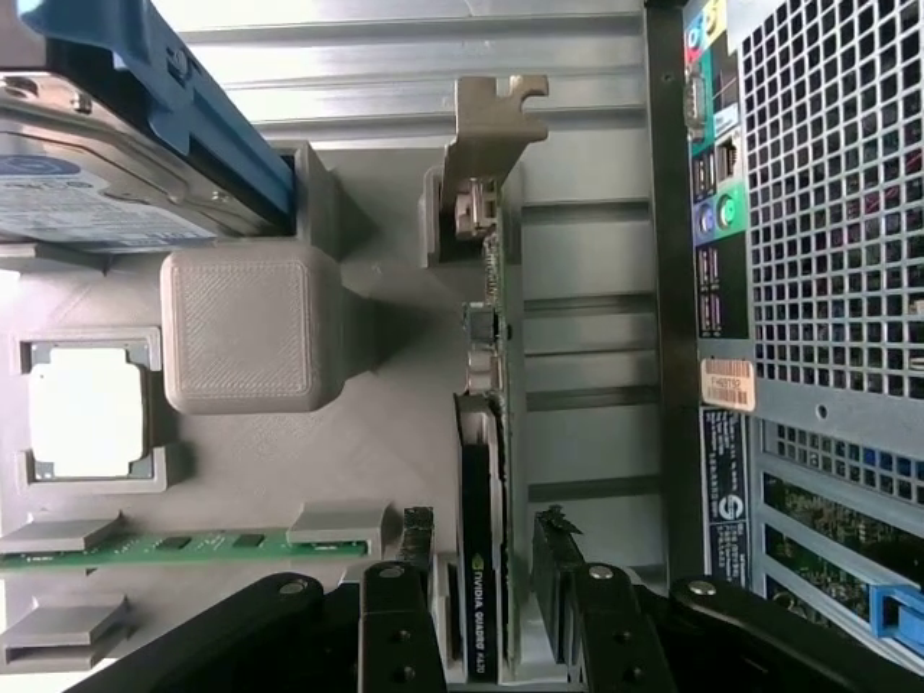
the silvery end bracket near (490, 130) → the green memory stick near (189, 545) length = 19 centimeters.
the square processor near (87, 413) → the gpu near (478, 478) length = 16 centimeters.
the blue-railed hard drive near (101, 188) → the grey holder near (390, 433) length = 14 centimeters.
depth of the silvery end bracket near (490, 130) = 12 centimeters.
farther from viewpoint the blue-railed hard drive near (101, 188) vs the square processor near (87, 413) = The square processor.
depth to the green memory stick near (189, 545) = 22 centimeters.
